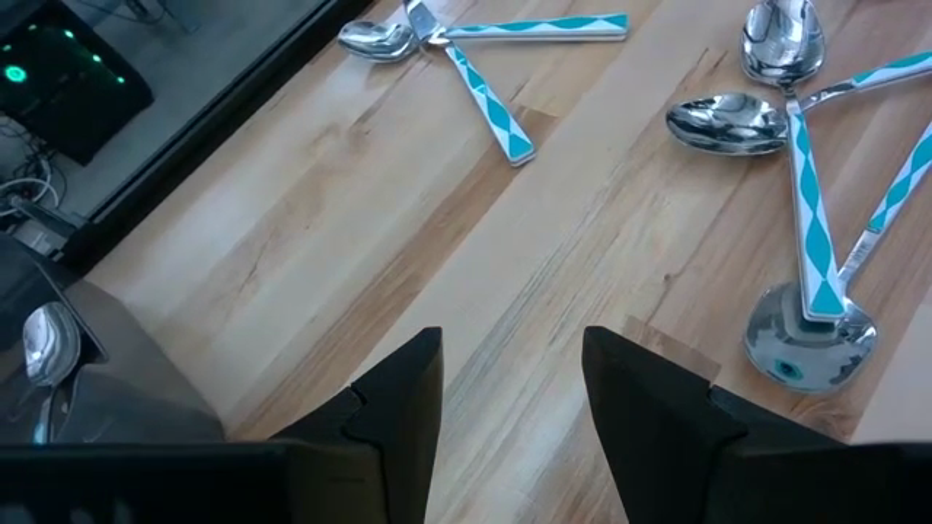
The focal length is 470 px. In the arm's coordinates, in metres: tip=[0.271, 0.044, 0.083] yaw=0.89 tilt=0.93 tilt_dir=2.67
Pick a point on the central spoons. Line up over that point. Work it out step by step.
Central spoons: at (730, 124)
Going straight down, the gripper lands at: (561, 435)
Error right in the picture ≈ 0.092 m
Error up in the picture ≈ 0.128 m
Picture right, in the arm's axes = (cos(yaw), sin(yaw)) = (cos(0.89), sin(0.89)) = (0.629, 0.777)
Picture up, in the arm's axes = (-sin(yaw), cos(yaw)) = (-0.777, 0.629)
Move = error right × picture right + error up × picture up = 0.092 × (0.629, 0.777) + 0.128 × (-0.777, 0.629) = (-0.042, 0.152) m
New position = tip + move = (0.271, 0.044) + (-0.042, 0.152) = (0.229, 0.196) m
Distance to move = √((-0.042)² + 0.152²) = 0.158 m
Lined up before the move (within 0.02 m)? 0.158 ≥ 0.02, so no
